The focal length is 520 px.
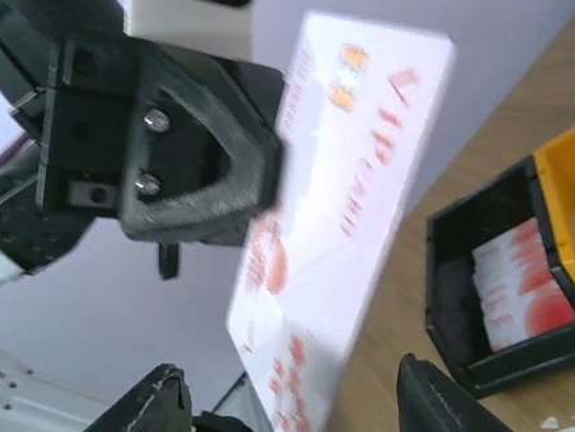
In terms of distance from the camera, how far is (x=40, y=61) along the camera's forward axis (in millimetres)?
240

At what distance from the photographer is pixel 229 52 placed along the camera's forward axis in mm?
197

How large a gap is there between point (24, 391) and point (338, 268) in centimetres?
42.2

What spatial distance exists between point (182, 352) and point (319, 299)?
0.711 metres

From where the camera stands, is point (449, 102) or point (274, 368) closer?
point (274, 368)

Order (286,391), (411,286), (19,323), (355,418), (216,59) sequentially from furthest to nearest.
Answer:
1. (19,323)
2. (411,286)
3. (355,418)
4. (216,59)
5. (286,391)

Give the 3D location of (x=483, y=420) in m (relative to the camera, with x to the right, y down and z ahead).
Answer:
(0.026, 0.027, 0.068)

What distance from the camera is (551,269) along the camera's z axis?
14.01 inches

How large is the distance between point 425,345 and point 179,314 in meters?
0.372

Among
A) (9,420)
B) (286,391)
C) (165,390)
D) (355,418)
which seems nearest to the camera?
(165,390)

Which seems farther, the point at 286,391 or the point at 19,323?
the point at 19,323

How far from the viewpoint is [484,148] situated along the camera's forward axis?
67.9 centimetres

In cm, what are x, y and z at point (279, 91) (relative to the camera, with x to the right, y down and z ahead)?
(-0.3, -4.0, 16.5)

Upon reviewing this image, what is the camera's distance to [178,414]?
0.305ft

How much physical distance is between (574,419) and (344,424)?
0.834 feet

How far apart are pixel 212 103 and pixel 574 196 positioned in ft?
1.262

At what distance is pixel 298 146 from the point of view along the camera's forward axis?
118 mm

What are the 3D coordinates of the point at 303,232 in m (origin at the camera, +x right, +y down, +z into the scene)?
(0.003, 0.004, 0.112)

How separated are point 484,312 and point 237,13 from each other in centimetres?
36.9

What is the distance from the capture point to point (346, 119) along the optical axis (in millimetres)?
100

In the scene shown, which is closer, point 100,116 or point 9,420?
point 100,116

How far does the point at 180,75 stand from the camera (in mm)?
155

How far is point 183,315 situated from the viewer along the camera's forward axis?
753 millimetres
